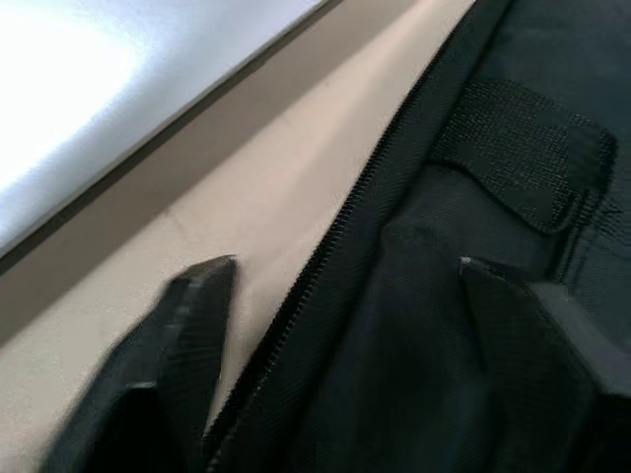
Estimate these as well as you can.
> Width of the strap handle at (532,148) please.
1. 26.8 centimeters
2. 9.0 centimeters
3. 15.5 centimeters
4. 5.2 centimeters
4
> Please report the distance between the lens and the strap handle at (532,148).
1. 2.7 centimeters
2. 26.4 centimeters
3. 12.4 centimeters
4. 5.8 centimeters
3
